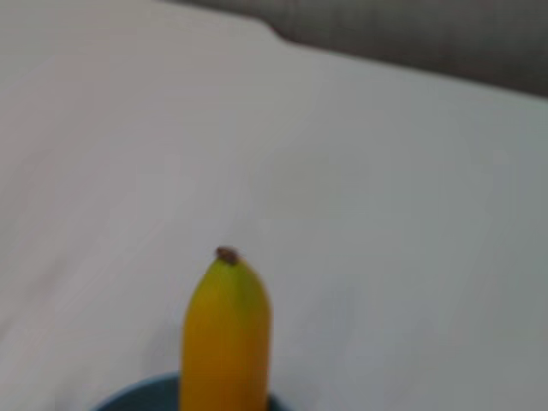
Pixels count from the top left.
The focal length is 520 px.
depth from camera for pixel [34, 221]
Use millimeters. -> 443 mm
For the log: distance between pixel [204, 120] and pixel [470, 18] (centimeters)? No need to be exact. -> 26 cm
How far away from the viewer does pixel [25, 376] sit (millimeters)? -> 350 mm
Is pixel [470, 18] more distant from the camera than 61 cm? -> No
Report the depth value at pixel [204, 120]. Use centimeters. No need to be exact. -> 50 cm
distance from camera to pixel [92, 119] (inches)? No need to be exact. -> 21 in
